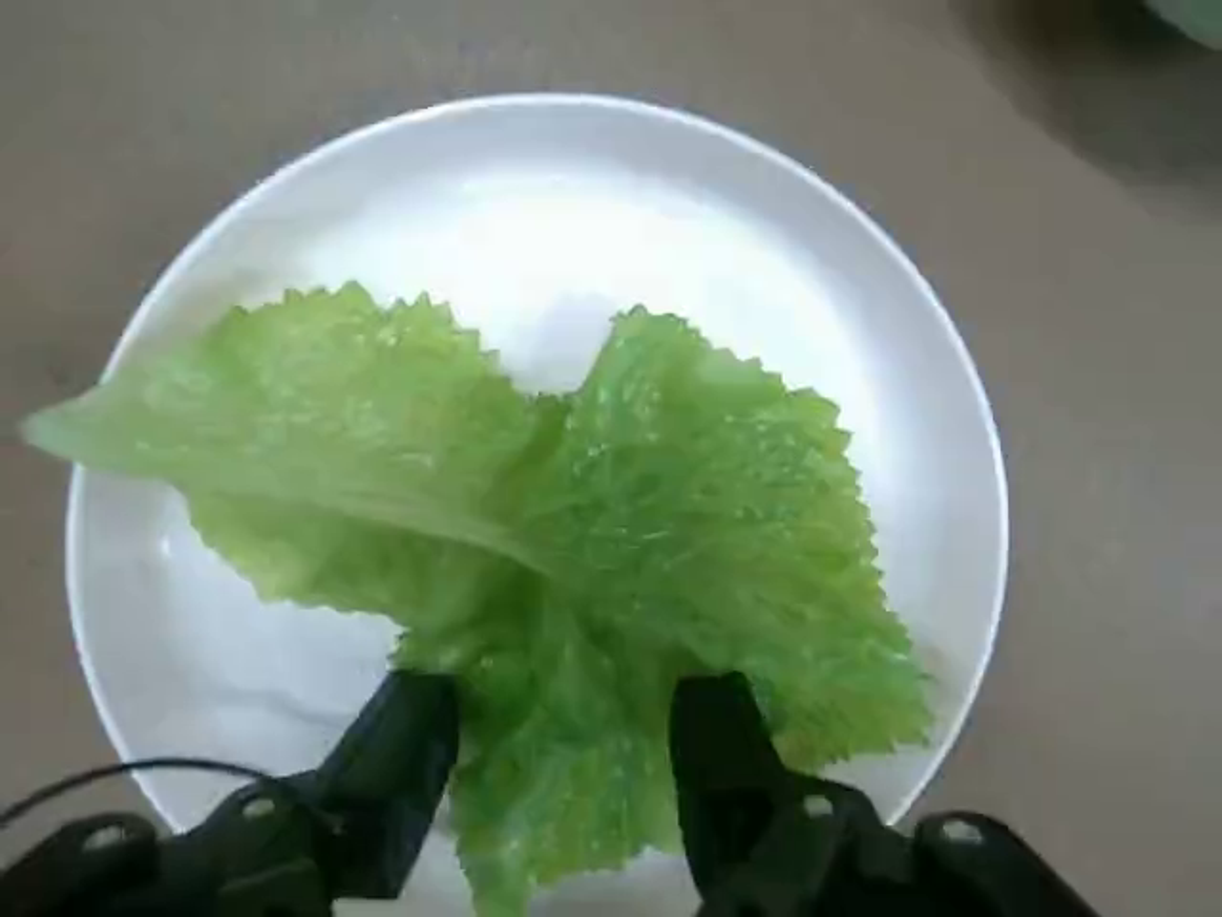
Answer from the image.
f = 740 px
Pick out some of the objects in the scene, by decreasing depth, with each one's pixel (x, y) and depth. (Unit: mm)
1. green lettuce leaf: [623, 535], 146 mm
2. white plate: [539, 218], 145 mm

